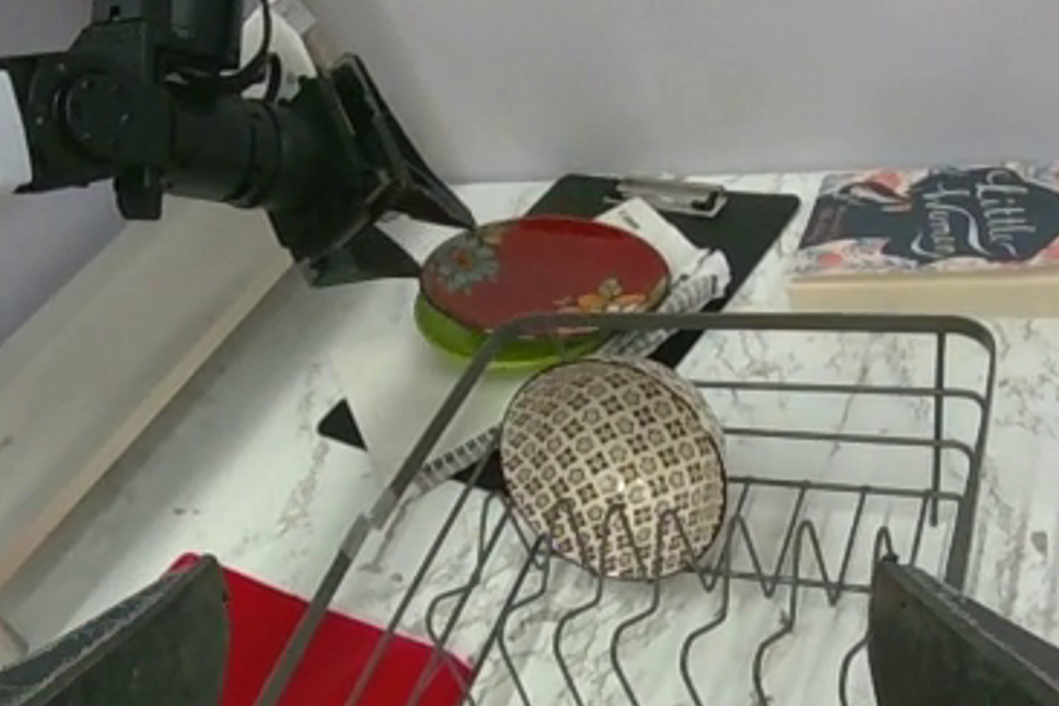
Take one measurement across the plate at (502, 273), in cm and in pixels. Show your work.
True size ≈ 15.9 cm
Opposite edges: (420, 290), (658, 252)
Size in the image = sqrt((658 - 420)^2 + (290 - 252)^2) = 241 px
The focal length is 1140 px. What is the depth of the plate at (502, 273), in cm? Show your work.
Distance from the camera = focal length * true size / size in the image = 1140 * 15.9 / 241 = 75.2 cm
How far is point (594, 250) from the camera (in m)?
0.76
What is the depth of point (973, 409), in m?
0.60
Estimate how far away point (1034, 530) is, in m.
0.54
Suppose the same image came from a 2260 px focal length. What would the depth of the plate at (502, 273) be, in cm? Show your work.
Distance from the camera = focal length * true size / size in the image = 2260 * 15.9 / 241 = 149.1 cm
